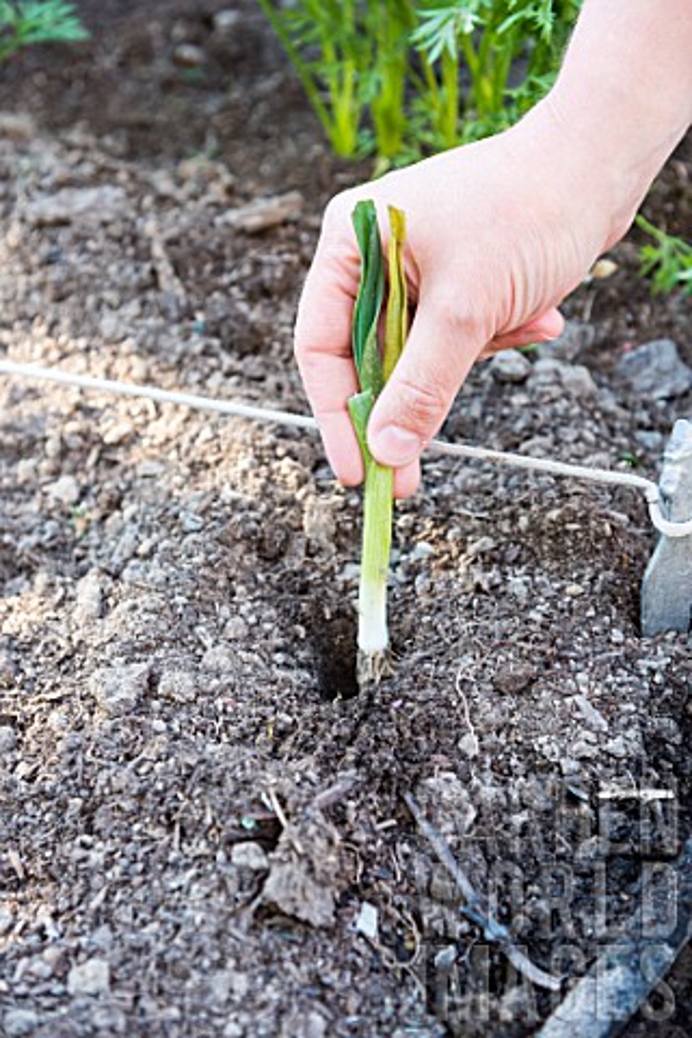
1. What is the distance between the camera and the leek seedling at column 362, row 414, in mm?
It's roughly 673 mm from the lens.
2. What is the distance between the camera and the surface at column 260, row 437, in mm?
It's roughly 812 mm from the lens.
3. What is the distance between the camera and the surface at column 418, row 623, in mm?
It's roughly 734 mm from the lens.
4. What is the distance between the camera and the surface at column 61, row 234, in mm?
It's roughly 947 mm from the lens.
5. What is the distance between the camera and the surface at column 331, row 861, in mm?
It's roughly 650 mm from the lens.
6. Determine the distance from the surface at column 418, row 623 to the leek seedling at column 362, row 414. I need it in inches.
My estimate is 3.8 in.
